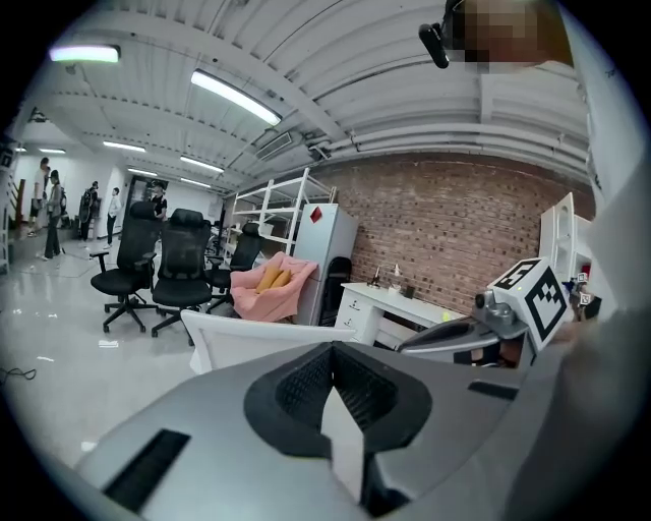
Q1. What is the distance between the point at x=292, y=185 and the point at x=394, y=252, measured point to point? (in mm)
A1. It's about 1780mm.

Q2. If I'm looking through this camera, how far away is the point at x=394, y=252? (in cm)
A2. 177.6cm or so.

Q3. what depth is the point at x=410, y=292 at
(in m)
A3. Maybe 1.486m.

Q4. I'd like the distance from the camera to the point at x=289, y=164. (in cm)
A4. Close to 295.2cm.

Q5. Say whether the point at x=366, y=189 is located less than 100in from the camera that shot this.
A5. yes

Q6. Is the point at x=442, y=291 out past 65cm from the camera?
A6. yes

